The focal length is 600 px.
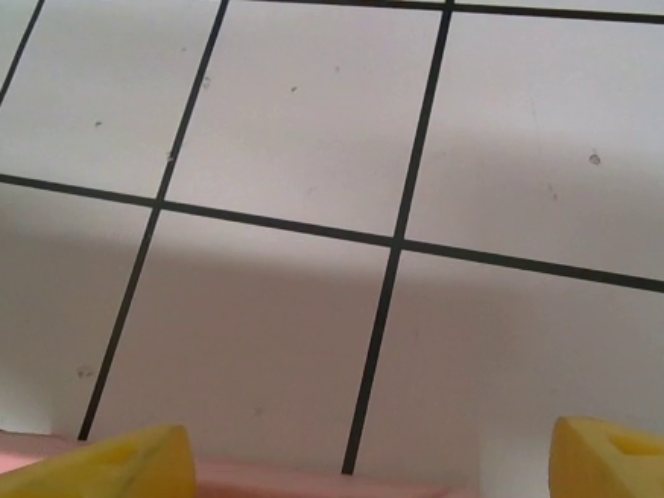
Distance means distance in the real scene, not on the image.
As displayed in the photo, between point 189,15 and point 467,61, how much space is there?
0.418 feet

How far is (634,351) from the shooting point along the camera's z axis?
18.5 cm

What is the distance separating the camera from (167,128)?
0.255m

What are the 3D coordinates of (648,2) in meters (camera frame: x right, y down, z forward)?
(0.118, -0.092, 0.216)

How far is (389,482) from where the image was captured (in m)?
0.193

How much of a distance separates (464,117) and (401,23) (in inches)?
2.00

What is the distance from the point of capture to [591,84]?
8.37 inches

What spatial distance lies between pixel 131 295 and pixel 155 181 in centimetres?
4.8

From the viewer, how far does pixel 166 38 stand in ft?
0.881

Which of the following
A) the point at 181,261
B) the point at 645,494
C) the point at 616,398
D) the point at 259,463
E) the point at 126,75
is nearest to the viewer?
the point at 645,494

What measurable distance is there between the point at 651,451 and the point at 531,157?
0.151 metres

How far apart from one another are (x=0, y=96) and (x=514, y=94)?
9.18 inches

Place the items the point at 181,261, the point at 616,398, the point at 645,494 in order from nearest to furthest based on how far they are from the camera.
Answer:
the point at 645,494 < the point at 616,398 < the point at 181,261

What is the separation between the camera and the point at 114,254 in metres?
0.244

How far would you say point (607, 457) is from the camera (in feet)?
0.244

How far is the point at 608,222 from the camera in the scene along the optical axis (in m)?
0.198

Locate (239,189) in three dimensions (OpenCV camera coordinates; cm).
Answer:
(-3.6, -2.4, 23.8)

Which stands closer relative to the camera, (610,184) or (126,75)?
(610,184)

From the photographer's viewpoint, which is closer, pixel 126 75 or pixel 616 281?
pixel 616 281

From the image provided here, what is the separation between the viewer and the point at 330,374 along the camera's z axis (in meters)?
0.209

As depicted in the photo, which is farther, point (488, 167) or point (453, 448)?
point (488, 167)

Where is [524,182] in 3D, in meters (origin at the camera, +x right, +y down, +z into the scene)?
(0.068, -0.023, 0.209)

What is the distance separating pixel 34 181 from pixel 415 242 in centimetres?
17.0
